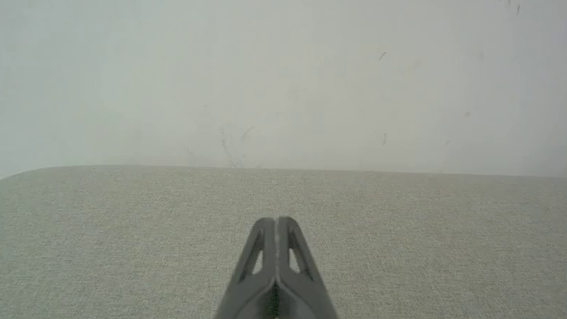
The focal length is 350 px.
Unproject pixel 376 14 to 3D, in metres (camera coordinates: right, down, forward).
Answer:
(0.128, -0.200, 0.489)

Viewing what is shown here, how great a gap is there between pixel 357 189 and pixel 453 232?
0.103 m

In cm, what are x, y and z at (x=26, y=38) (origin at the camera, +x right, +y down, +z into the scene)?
(-36.7, -17.4, 50.3)

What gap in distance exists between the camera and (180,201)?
1.197ft

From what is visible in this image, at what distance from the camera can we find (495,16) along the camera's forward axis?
0.490m

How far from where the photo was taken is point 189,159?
1.954ft

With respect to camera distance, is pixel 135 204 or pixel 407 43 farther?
pixel 407 43

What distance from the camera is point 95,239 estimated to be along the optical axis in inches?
11.90

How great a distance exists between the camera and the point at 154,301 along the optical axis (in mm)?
239

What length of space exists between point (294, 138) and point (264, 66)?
12.5cm

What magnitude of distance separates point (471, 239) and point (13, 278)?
36.3 centimetres

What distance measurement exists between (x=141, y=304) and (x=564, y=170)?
2.317 ft

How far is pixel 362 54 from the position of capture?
0.515 meters

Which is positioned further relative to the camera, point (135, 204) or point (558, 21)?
point (558, 21)

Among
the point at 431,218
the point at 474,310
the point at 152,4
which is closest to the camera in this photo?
the point at 474,310

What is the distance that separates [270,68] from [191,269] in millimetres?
342

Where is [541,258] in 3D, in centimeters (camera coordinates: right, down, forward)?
(20.2, 7.7, 26.3)

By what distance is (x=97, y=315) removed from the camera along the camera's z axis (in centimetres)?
22.7

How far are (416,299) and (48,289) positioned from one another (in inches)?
10.33

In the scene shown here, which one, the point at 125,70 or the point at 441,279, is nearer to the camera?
the point at 441,279

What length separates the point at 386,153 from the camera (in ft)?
1.936

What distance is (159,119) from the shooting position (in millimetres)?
563

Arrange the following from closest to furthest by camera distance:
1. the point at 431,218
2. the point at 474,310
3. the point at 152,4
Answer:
1. the point at 474,310
2. the point at 431,218
3. the point at 152,4
